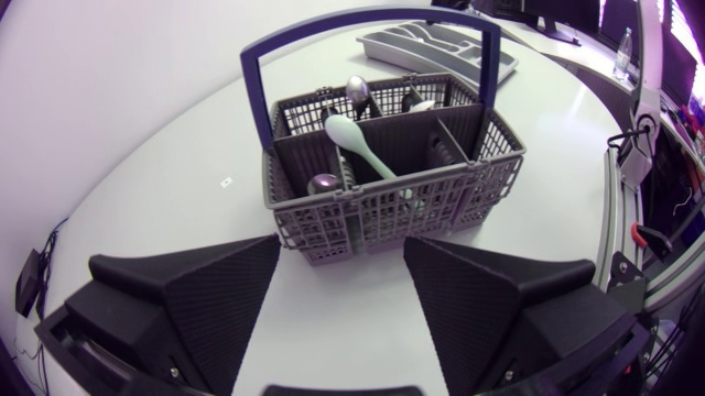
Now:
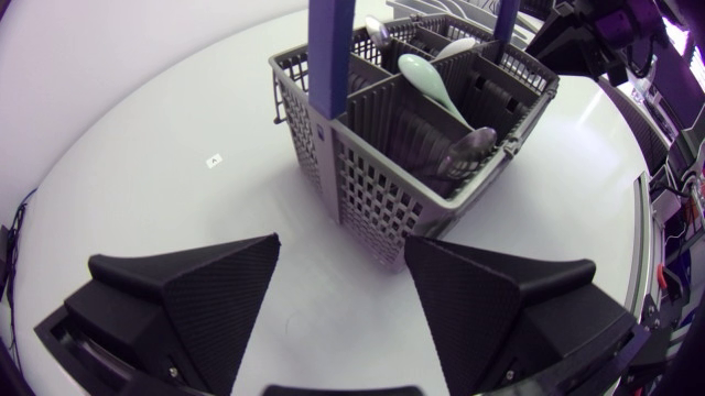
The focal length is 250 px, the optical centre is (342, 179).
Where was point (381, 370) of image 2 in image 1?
[342, 313]
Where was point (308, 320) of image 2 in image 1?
[291, 279]
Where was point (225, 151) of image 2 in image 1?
[234, 175]
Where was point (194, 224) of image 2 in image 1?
[214, 226]
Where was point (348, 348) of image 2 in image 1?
[318, 297]
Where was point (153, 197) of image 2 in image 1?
[182, 211]
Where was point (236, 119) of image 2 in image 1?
[240, 151]
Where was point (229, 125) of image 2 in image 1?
[236, 157]
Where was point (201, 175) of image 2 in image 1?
[217, 193]
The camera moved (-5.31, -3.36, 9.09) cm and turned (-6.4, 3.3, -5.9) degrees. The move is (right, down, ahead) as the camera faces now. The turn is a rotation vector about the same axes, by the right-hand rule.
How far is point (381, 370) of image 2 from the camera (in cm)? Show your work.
In image 1: (342, 313)
Lens distortion: too large to triangulate
Depth by eye ~ 14.0 cm
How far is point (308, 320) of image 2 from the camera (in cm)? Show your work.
In image 1: (291, 279)
Lens distortion: too large to triangulate
Depth by eye ~ 16.4 cm
